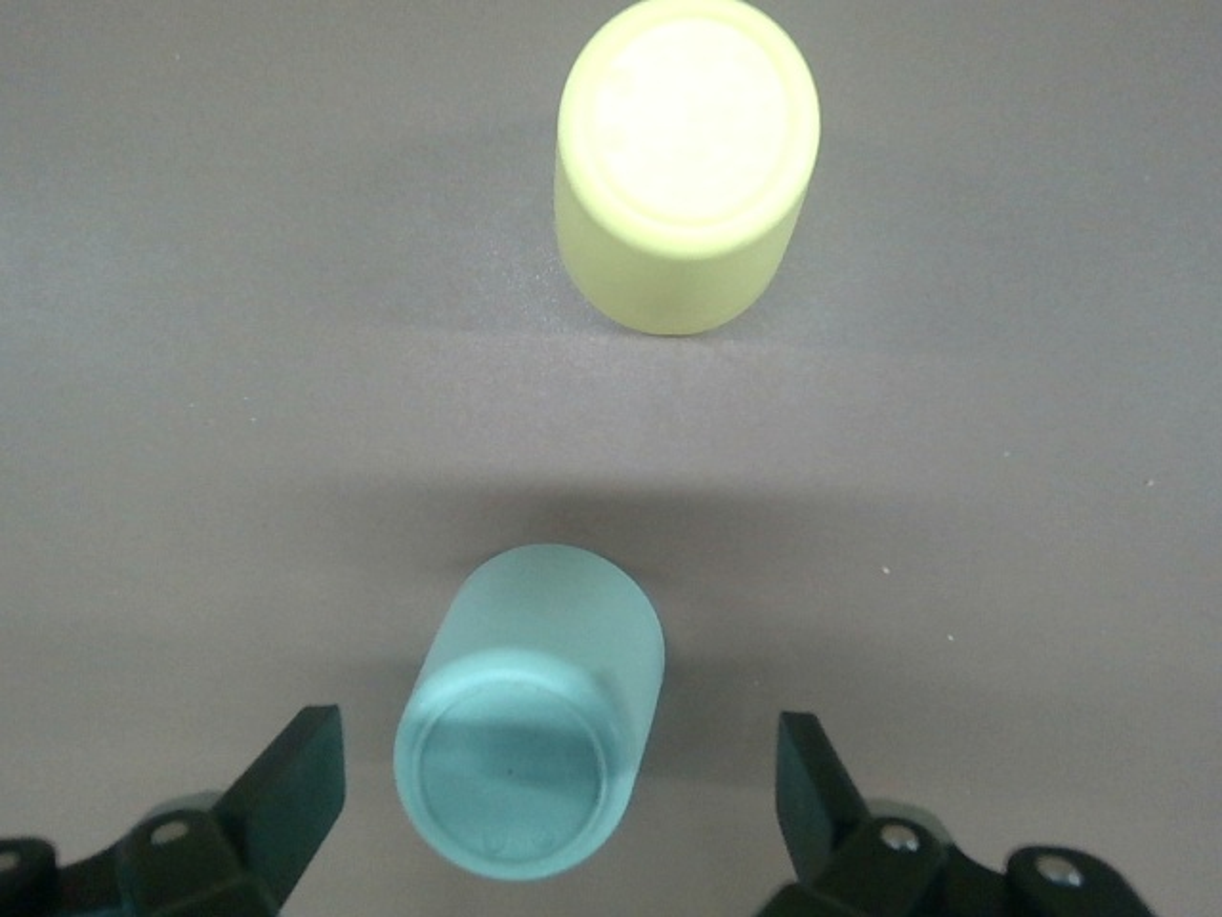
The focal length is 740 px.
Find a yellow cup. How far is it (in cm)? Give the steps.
Position in the image: (690, 106)
Endpoints: (556, 167), (812, 167)
Size in pixels = 812 - 556 = 256 px
Real size ≈ 5.6 cm
Distance = focal length × real size / size in pixels = 740 × 5.6 / 256 = 16.2 cm
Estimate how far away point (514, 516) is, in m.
0.247
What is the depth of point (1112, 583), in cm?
24.3
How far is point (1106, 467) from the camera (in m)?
0.241
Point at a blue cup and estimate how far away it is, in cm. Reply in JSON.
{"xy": [524, 726], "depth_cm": 16.6}
